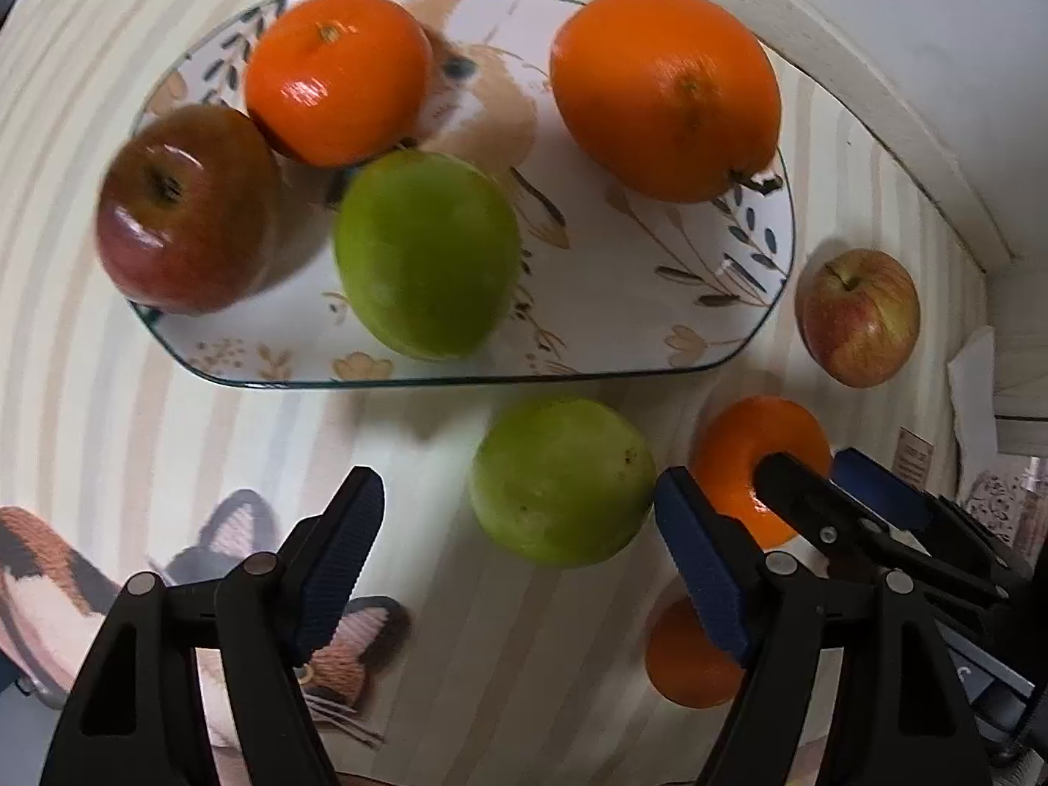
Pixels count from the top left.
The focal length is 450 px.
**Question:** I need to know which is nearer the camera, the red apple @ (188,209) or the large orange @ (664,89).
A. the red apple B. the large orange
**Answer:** A

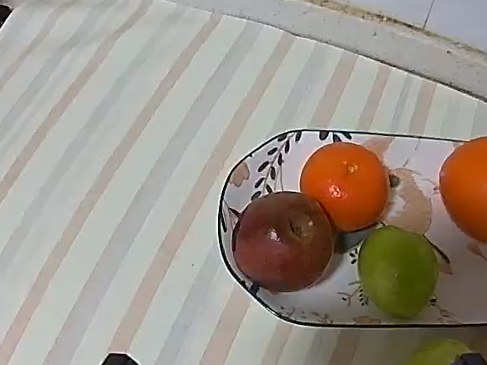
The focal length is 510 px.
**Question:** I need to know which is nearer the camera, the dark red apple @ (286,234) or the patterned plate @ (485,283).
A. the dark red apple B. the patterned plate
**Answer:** A

